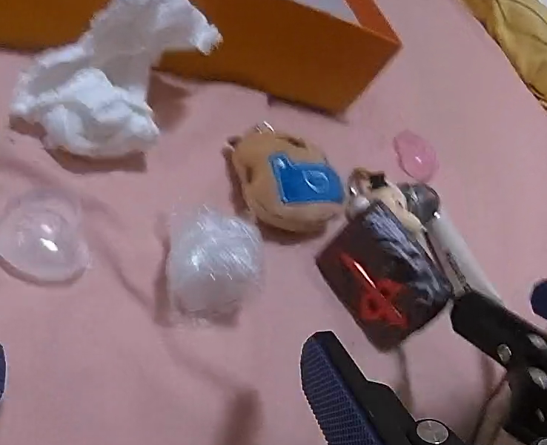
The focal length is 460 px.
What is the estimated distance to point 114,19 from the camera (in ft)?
0.523

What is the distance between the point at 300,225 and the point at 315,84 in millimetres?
107

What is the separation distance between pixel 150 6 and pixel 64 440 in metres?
0.160

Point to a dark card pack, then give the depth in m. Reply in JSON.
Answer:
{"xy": [383, 281], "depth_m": 0.193}

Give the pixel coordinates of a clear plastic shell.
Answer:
(38, 236)

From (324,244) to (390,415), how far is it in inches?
5.48

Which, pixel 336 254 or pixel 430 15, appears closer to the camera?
pixel 336 254

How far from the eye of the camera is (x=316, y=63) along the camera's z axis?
24.9 cm

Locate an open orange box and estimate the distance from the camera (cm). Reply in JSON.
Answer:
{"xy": [282, 37], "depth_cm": 22.7}

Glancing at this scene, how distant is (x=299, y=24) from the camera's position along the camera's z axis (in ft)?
0.728

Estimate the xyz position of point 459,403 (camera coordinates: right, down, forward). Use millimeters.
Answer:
(104, 93, 217)

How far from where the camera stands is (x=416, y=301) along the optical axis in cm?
18.7

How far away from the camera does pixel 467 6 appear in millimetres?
716

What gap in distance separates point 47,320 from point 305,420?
10.3 centimetres

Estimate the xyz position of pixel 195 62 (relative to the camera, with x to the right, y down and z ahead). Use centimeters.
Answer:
(-3.8, -8.4, 22.8)

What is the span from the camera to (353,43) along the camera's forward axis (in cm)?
24.2

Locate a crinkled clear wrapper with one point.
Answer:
(213, 266)

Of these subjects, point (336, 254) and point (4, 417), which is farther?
point (336, 254)

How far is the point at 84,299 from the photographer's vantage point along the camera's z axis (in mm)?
145

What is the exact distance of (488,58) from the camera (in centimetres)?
60.0
